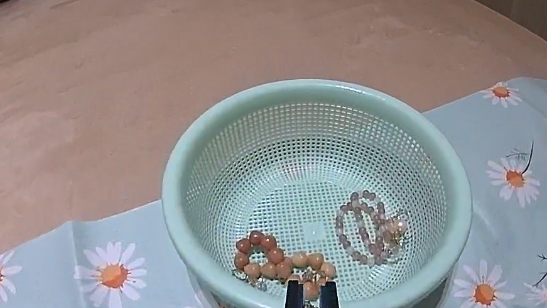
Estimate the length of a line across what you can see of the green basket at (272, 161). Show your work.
Actual size: about 20.2 cm
Edges: (162, 191), (472, 211)
Apparent size = sqrt((472 - 162)^2 + (211 - 191)^2) = 311 px
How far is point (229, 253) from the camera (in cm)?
29.4
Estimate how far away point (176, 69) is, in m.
0.456
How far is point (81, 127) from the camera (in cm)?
37.9
